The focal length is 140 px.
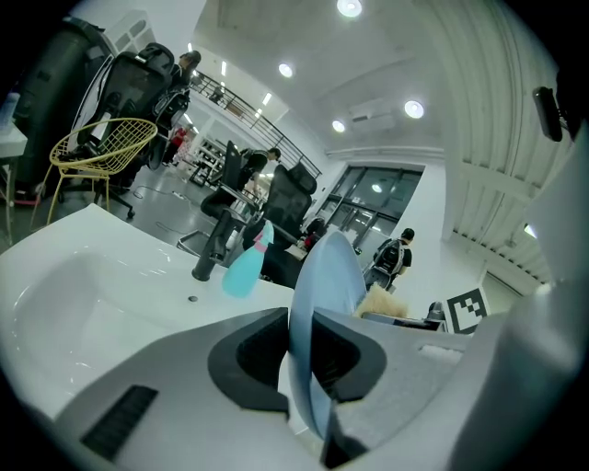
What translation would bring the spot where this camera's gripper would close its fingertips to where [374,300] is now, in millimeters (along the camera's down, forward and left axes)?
(52, 96, -130)

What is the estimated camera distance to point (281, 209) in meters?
1.011

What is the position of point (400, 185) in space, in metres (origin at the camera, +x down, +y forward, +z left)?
(-1.662, 3.566, -3.368)

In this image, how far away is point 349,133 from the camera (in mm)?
4445

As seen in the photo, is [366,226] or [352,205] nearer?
[366,226]

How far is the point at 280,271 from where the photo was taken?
677mm

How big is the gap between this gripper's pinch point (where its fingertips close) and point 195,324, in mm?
238

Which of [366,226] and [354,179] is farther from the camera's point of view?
[354,179]

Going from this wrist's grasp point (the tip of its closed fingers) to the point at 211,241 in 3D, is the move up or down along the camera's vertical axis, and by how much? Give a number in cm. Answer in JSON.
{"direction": "up", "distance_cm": 4.7}

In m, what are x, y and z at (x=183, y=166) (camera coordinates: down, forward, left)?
(-2.264, 3.451, 3.456)

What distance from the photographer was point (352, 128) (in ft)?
13.537

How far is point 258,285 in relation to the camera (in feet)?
1.415

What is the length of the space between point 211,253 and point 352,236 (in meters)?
4.367

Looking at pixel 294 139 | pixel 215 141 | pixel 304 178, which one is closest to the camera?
pixel 304 178

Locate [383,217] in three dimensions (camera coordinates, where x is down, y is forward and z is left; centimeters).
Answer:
(-61.1, 364.5, -264.5)

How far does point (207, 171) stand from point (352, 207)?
5.070 metres

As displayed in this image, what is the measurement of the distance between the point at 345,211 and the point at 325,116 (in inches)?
149.44

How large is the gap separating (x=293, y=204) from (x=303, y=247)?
3772mm

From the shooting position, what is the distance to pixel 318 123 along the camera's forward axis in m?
4.728

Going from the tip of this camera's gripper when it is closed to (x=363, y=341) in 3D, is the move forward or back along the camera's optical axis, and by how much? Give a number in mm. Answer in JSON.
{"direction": "back", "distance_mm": 54}

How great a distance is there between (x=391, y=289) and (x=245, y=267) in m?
2.930

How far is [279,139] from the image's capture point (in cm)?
481.3

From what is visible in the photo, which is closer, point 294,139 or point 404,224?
point 404,224

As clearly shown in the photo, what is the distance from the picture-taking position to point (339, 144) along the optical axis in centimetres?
524.5

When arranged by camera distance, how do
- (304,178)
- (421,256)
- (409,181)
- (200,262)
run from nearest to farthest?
(200,262) < (304,178) < (421,256) < (409,181)

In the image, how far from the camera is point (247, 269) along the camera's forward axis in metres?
0.321

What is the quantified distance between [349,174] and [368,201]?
180.1cm
